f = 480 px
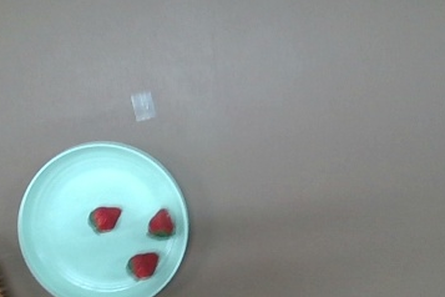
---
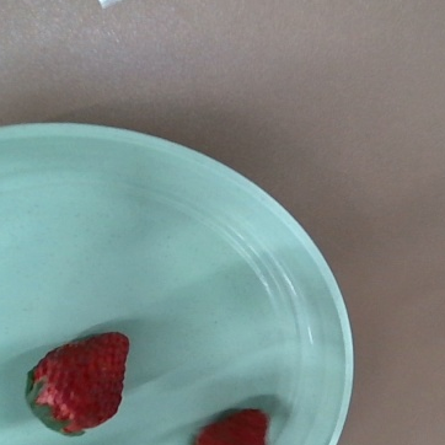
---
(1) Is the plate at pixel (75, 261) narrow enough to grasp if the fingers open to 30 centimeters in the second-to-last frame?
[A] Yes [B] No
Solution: [A]
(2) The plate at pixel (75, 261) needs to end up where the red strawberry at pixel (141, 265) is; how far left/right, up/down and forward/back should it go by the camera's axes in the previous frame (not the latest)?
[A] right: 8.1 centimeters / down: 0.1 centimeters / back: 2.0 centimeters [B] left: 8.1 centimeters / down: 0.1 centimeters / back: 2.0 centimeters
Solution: [A]
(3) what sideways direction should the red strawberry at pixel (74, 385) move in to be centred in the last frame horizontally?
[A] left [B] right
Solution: [B]
